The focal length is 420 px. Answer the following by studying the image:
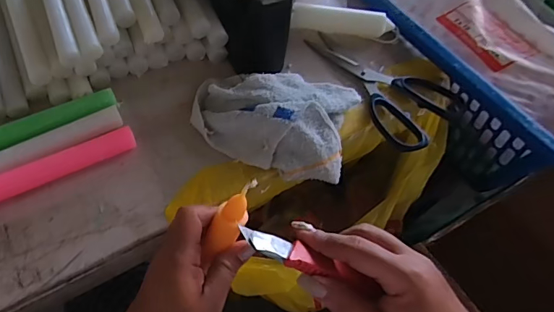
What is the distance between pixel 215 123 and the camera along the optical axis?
409 millimetres

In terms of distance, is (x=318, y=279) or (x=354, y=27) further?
(x=354, y=27)

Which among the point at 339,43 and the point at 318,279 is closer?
the point at 318,279

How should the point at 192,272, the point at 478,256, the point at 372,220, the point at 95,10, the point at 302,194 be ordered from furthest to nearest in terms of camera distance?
the point at 478,256
the point at 302,194
the point at 372,220
the point at 95,10
the point at 192,272

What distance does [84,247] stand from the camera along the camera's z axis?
342 millimetres

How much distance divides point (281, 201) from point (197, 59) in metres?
0.246

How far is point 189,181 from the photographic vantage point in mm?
392

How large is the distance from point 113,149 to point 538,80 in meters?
0.503

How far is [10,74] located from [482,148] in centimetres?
55.8

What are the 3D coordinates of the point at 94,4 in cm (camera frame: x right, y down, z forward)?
(-20.2, -16.7, 42.6)

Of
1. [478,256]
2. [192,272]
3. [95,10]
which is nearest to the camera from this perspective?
[192,272]

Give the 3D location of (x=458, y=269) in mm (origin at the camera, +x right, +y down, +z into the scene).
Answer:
(334, 216, 877)

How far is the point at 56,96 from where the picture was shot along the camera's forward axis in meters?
0.399

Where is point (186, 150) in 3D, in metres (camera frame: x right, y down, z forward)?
(-0.093, -0.005, 0.410)

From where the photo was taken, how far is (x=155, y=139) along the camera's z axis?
0.411 metres

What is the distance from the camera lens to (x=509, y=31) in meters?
0.607

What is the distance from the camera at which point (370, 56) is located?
1.699ft

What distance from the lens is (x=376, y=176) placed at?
598mm

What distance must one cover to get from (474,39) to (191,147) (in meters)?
0.404

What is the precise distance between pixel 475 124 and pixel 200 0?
1.153ft

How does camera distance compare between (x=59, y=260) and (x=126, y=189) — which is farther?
(x=126, y=189)

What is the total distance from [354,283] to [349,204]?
0.940 ft

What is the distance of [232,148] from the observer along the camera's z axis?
0.410 m
